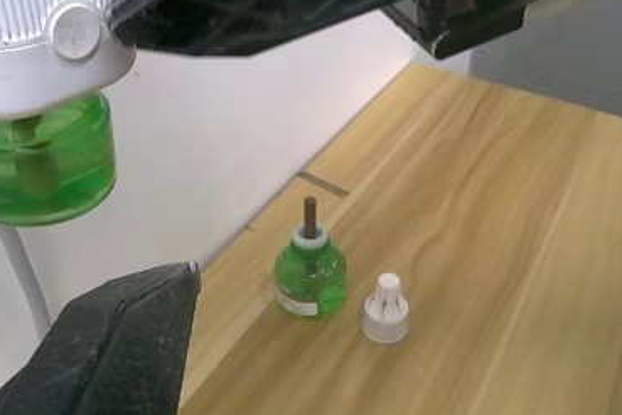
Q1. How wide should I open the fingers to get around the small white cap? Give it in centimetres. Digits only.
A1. 2.7

